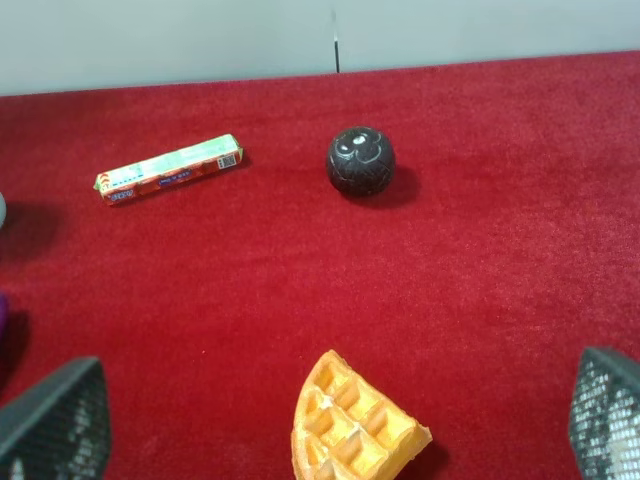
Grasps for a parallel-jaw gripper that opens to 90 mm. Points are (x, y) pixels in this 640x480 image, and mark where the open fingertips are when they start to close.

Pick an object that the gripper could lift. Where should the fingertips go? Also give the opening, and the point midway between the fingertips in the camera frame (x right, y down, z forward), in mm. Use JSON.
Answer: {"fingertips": [[314, 172], [407, 168]], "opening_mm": 80, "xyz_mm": [33, -60, 522]}

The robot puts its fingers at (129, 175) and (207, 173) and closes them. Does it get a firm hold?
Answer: No

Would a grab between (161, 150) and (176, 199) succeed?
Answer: Yes

